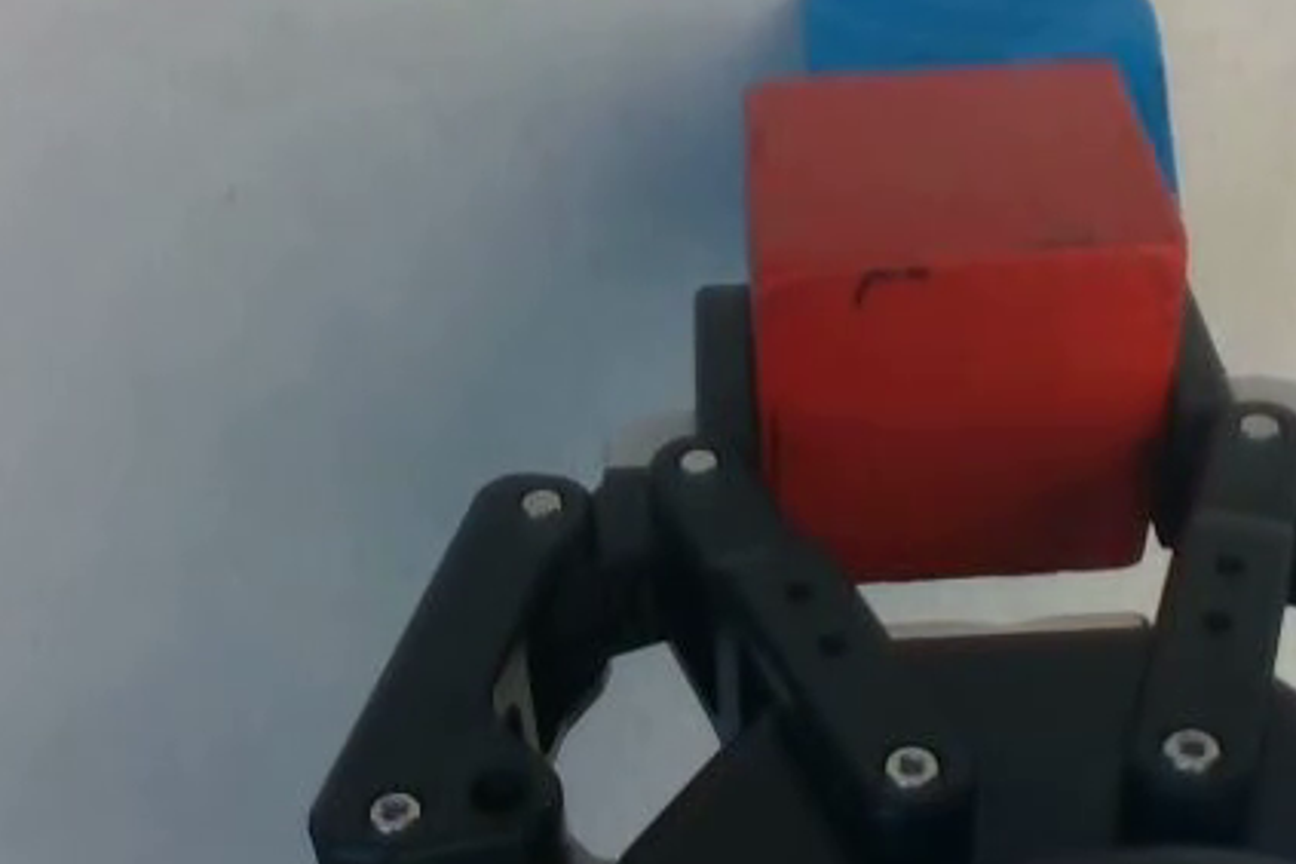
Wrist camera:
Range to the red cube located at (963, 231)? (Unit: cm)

18.7

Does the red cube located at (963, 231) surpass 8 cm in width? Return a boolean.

False

